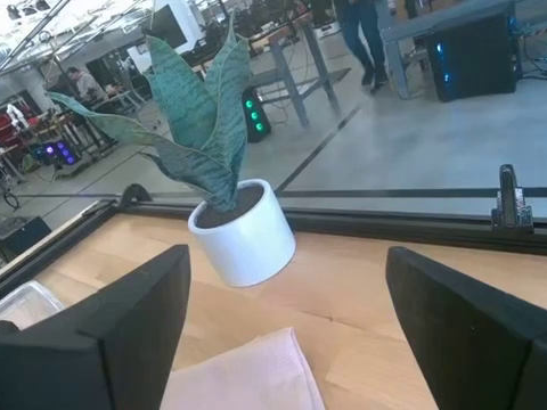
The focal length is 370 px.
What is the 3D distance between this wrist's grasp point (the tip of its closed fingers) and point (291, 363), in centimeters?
16.7

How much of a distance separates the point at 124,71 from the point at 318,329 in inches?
158.48

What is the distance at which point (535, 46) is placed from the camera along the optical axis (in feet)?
9.16

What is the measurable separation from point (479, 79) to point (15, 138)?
4.16 metres

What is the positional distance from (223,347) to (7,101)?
4.28m

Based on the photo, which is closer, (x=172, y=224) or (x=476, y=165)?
(x=172, y=224)

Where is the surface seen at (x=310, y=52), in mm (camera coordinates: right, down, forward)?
(321, -1327, 3213)

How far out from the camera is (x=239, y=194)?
39.3 centimetres

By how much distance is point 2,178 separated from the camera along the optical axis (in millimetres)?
3525

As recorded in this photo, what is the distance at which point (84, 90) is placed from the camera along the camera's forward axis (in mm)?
3679

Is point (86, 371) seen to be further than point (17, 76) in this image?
No

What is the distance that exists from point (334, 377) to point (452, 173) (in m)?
1.95

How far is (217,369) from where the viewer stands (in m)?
0.26

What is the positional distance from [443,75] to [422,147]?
2.550ft

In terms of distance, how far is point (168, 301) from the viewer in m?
0.08

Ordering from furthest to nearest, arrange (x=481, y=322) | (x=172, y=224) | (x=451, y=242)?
(x=172, y=224) → (x=451, y=242) → (x=481, y=322)

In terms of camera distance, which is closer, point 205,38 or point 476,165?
point 476,165

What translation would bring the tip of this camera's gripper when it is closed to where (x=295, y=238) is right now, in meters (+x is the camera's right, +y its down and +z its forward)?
(0.018, 0.020, 0.306)

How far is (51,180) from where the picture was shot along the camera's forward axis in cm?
377.7

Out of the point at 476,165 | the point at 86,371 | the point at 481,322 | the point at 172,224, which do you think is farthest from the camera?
the point at 476,165

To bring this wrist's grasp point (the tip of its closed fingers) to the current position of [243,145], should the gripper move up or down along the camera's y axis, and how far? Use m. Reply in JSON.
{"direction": "up", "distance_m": 0.077}

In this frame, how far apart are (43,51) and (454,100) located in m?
3.74

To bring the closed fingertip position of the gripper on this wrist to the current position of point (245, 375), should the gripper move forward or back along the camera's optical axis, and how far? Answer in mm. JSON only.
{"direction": "forward", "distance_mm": 142}

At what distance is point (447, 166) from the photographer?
202.9 centimetres

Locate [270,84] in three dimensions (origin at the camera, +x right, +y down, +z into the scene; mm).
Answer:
(-28, -1074, 3285)

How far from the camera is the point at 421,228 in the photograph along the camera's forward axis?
0.33 metres

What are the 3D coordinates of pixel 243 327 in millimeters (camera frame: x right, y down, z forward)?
(-27, 109, 326)
